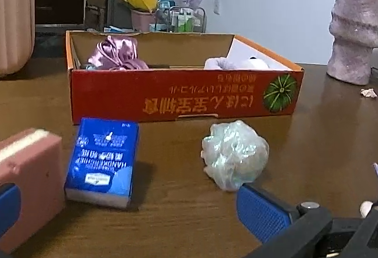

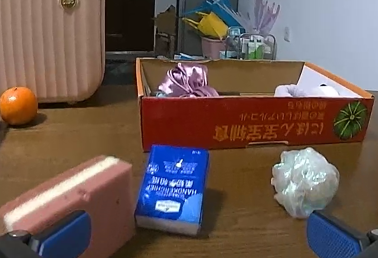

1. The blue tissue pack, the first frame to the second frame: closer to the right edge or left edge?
Right edge.
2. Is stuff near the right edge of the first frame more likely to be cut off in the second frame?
Yes.
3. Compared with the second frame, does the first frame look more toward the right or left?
Right.
